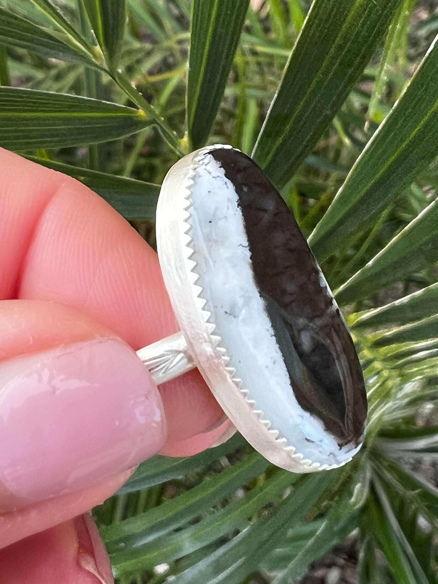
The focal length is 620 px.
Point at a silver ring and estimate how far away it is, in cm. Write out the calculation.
Position in the image: (207, 332)
Edges: (165, 177), (301, 472)
Apparent span = √((301 - 165)² + (472 - 177)²) = 325 px
True span ≈ 2.8 cm
Distance from the camera = focal length × true span / apparent span = 620 × 2.8 / 325 = 5.3 cm
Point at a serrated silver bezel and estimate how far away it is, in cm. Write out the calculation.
Position in the image: (203, 322)
Edges: (163, 181), (275, 464)
Apparent span = √((275 - 163)² + (464 - 181)²) = 304 px
True span ≈ 2.6 cm
Distance from the camera = focal length × true span / apparent span = 620 × 2.6 / 304 = 5.3 cm
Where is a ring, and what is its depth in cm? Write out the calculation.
Position in the image: (256, 313)
Edges: (186, 156), (324, 469)
Apparent span = √((324 - 186)² + (469 - 156)²) = 342 px
True span ≈ 3.0 cm
Distance from the camera = focal length × true span / apparent span = 620 × 3.0 / 342 = 5.4 cm
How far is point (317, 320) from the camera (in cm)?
5.8
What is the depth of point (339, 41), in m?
0.056
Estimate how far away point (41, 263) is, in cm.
7.7
